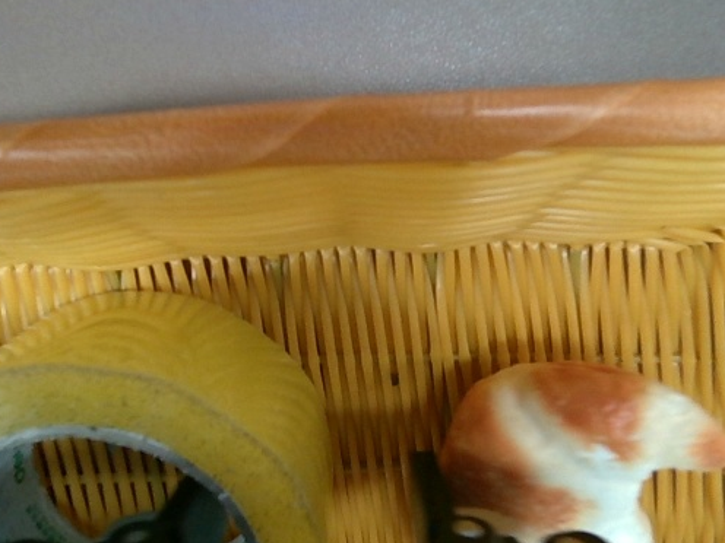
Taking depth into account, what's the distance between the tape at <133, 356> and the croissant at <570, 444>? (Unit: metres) Measured point to point, the tape at <133, 356> and the croissant at <570, 444> are 0.105 m apart.
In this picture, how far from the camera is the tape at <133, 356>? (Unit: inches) The distance from the camera to the tape at <133, 356> is 4.8 in.
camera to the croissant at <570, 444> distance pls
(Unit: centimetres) The croissant at <570, 444> has a depth from the camera of 13.8 cm.
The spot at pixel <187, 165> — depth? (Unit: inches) The camera is separated from the spot at pixel <187, 165> by 3.5 in.
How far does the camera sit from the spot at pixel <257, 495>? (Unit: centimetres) From the viewpoint of this photo, the spot at pixel <257, 495> is 12.2 cm away.
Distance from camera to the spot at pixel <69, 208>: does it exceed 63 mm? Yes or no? Yes
